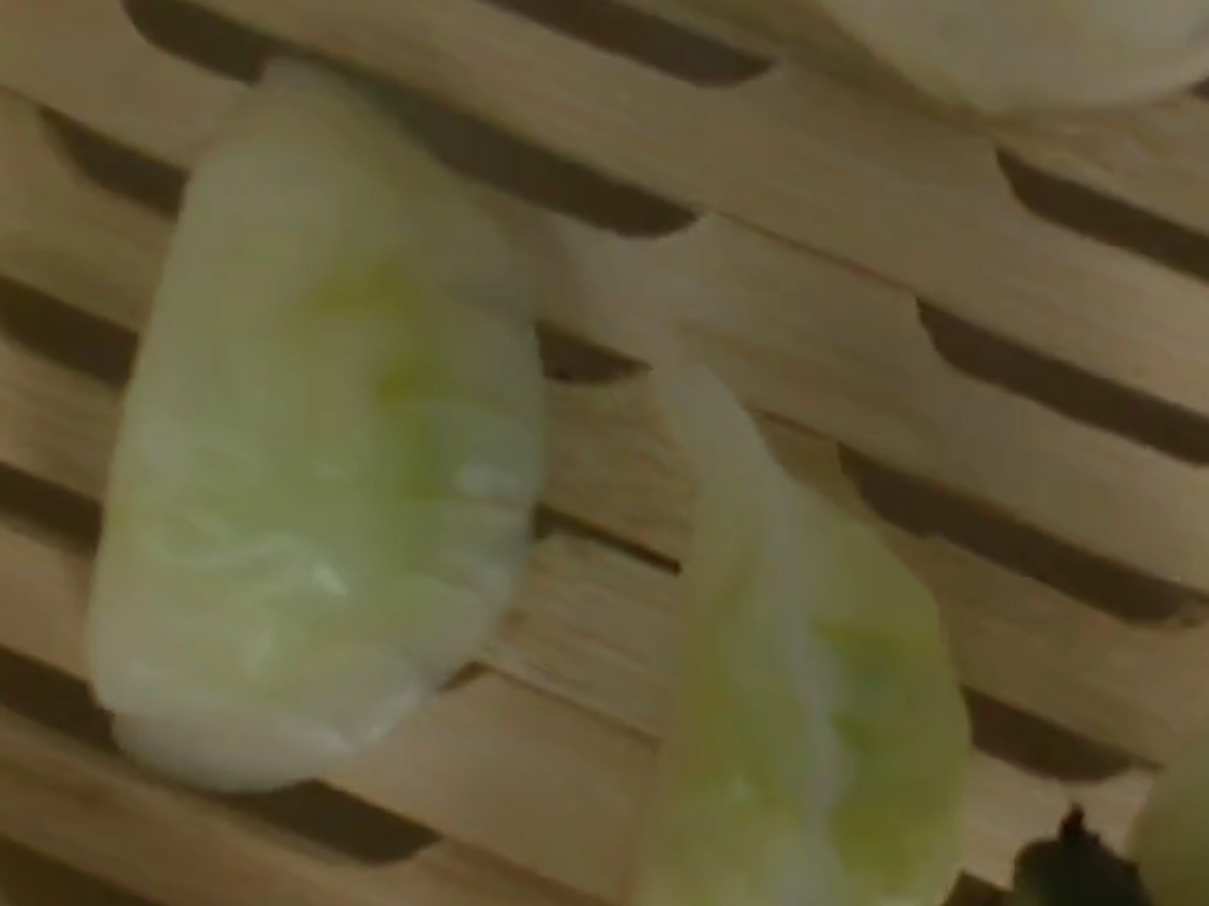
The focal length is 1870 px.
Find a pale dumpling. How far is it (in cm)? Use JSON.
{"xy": [328, 456], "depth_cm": 13.2}
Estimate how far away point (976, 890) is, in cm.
14.8
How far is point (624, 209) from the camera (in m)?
0.150
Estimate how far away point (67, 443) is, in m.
0.152
